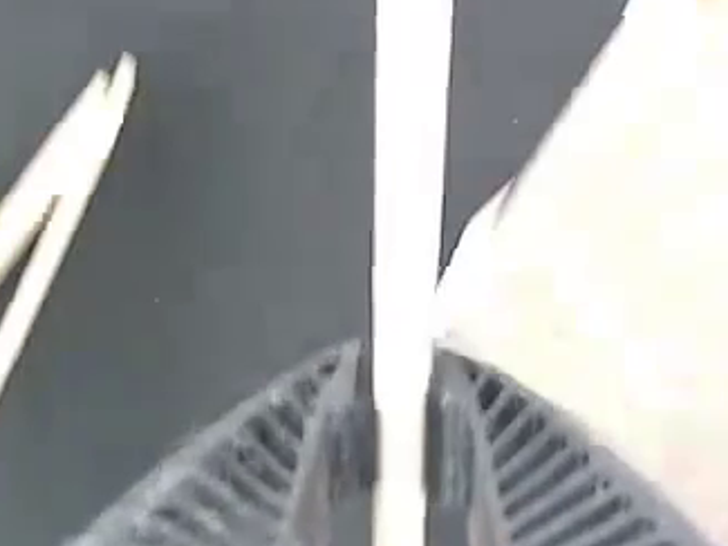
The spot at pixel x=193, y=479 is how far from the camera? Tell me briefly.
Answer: The distance between the lens and the spot at pixel x=193, y=479 is 0.103 meters.
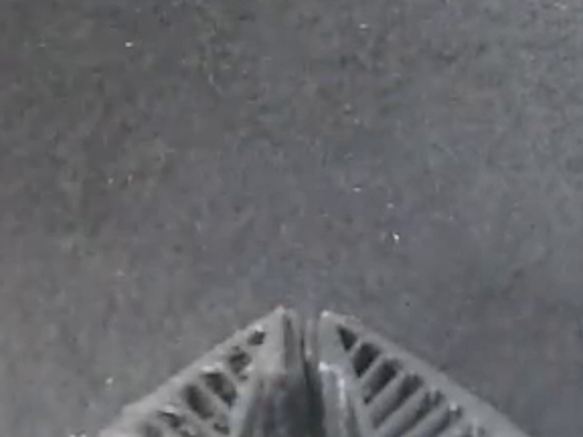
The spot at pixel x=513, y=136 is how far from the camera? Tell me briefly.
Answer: The distance between the lens and the spot at pixel x=513, y=136 is 0.174 meters.
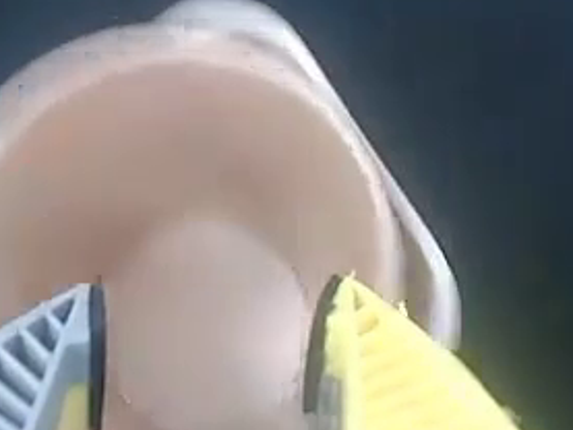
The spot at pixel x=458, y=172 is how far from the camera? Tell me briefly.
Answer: The distance between the lens and the spot at pixel x=458, y=172 is 0.353 meters.
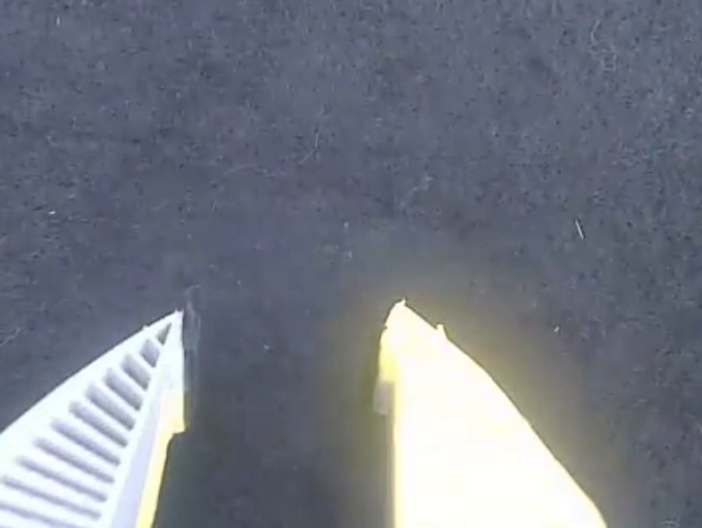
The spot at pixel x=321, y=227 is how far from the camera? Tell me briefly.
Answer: The distance between the lens and the spot at pixel x=321, y=227 is 0.163 meters.
